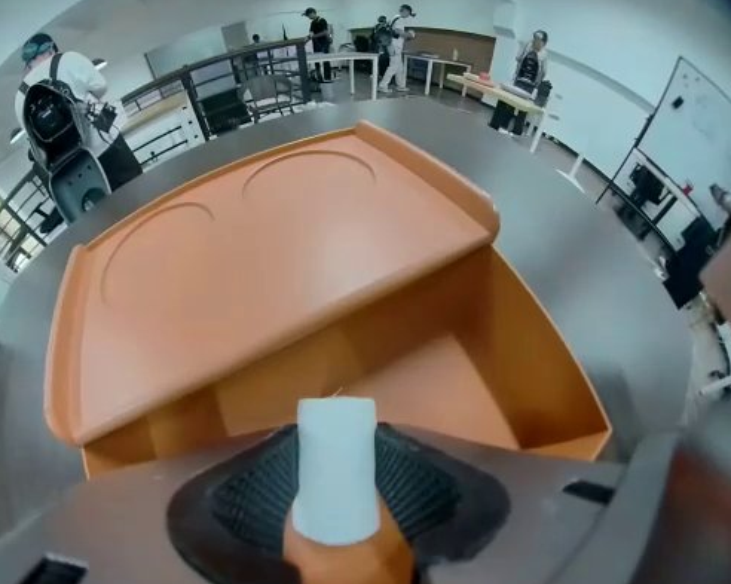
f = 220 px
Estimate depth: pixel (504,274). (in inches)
4.9

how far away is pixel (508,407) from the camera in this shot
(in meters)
0.131

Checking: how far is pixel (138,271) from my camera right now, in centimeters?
9.8

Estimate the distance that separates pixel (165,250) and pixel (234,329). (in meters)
0.080

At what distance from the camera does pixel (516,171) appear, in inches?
13.0

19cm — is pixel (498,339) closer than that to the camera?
Yes.

